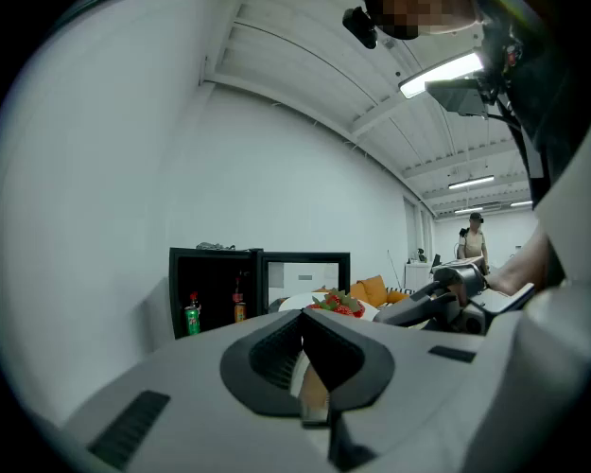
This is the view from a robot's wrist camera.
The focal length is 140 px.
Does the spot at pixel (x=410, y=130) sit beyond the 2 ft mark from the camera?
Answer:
Yes.
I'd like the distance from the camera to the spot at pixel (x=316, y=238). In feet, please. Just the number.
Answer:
4.6
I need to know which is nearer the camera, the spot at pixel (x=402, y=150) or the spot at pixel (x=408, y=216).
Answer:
spot at pixel (x=402, y=150)
